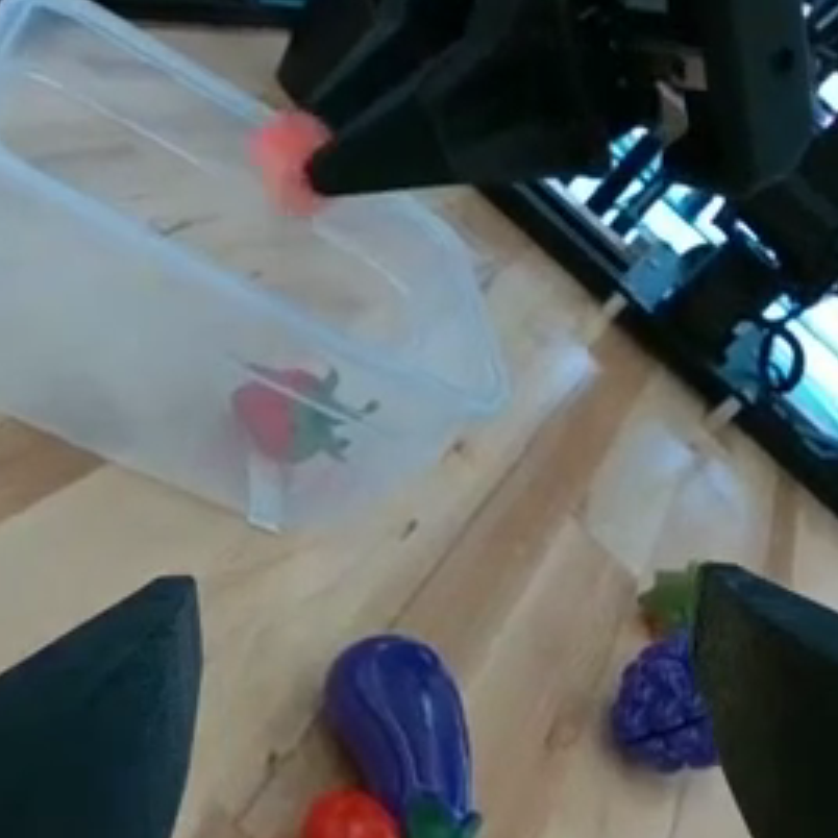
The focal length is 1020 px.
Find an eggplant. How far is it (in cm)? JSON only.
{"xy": [389, 689], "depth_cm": 28.1}
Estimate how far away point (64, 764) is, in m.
0.07
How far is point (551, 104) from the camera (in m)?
0.27
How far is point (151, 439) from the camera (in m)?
0.30
